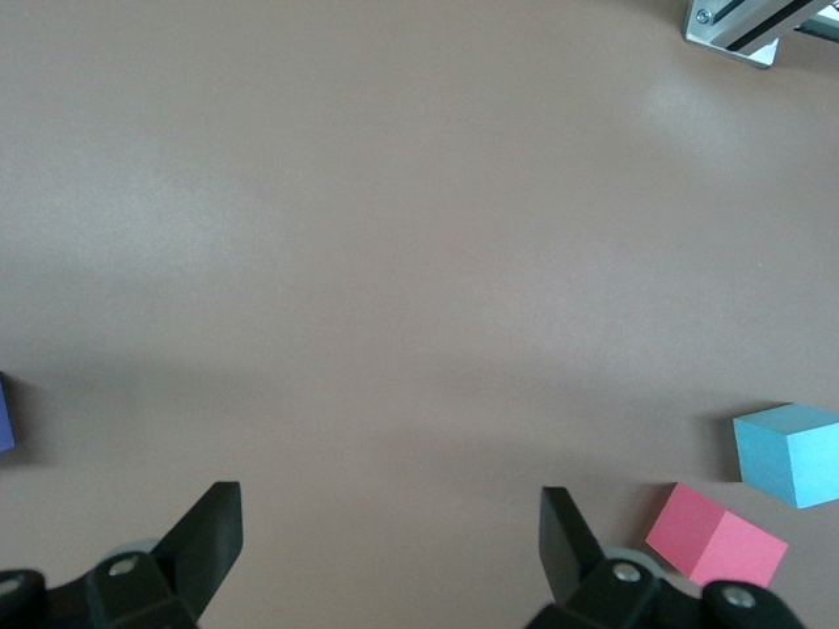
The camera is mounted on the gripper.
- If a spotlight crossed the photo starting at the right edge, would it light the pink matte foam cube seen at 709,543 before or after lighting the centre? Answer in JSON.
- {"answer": "before"}
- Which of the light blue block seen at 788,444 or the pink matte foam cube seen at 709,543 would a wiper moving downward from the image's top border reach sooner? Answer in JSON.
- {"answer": "the light blue block"}
